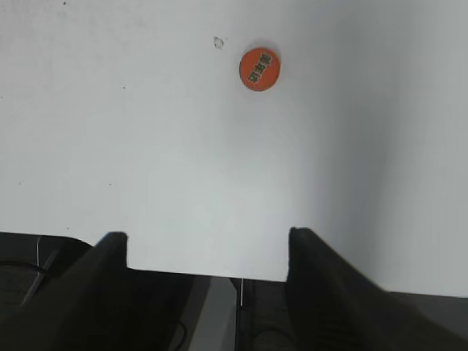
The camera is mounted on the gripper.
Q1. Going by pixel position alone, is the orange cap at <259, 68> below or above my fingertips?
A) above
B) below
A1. A) above

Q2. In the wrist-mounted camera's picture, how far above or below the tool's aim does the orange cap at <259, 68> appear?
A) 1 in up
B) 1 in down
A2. A) 1 in up

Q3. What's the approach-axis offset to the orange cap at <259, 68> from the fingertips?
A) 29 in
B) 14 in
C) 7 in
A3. C) 7 in

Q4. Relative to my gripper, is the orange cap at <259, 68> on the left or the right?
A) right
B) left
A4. A) right

